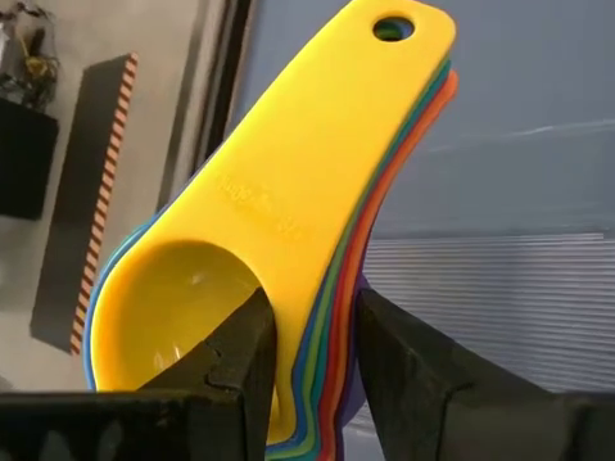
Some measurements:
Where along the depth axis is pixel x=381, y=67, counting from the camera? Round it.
approximately 11 cm
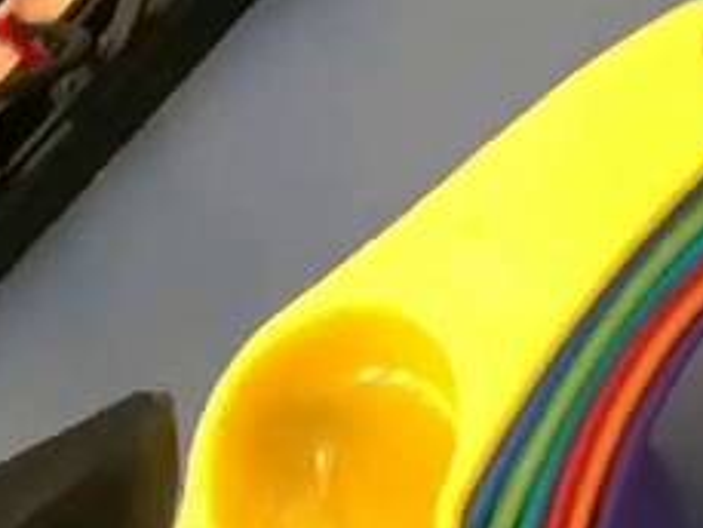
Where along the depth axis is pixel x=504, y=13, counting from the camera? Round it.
approximately 28 cm
